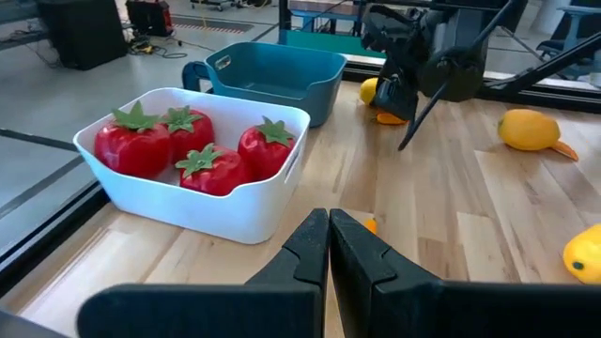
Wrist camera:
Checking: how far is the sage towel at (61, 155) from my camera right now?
no sage towel in view
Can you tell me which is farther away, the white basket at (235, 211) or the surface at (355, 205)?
the surface at (355, 205)
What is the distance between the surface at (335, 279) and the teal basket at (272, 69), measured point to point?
0.512 m
